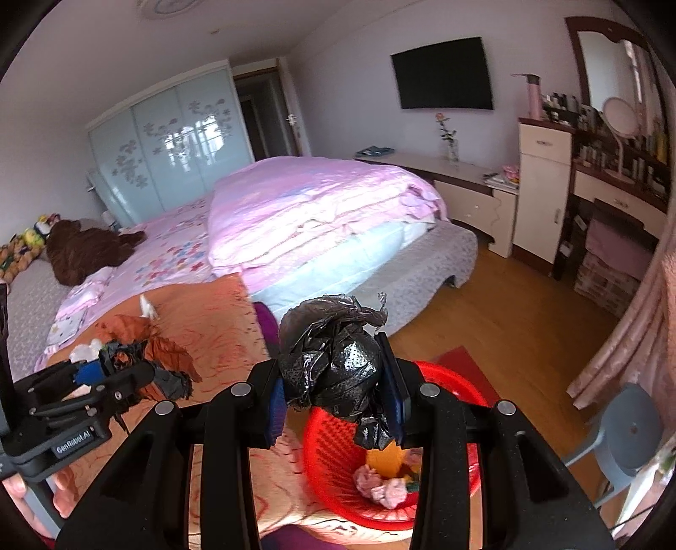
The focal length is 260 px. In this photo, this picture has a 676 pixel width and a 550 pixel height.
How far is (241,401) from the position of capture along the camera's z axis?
2.81 inches

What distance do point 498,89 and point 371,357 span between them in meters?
1.827

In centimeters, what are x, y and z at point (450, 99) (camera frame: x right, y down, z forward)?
(80.8, -126.6, 138.5)

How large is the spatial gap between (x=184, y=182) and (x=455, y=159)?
10.833 feet

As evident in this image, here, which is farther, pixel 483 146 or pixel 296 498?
pixel 483 146

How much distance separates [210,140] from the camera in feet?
9.494

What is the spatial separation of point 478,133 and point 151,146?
371.5 centimetres

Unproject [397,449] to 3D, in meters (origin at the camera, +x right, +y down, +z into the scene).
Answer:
(0.089, 0.249, 0.312)

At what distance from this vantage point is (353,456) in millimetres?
337

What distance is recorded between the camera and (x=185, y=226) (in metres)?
1.399

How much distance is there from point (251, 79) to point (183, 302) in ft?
13.739

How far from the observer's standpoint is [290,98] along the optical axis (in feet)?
10.724

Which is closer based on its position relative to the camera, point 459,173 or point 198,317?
point 198,317

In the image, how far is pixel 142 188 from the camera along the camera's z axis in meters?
2.687

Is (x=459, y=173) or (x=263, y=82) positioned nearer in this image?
(x=459, y=173)

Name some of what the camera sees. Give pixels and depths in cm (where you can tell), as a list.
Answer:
- red basket (461, 396)
- black plastic bag (334, 360): 9.5 cm

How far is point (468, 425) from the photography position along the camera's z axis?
0.064 m

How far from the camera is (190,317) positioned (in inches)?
15.19
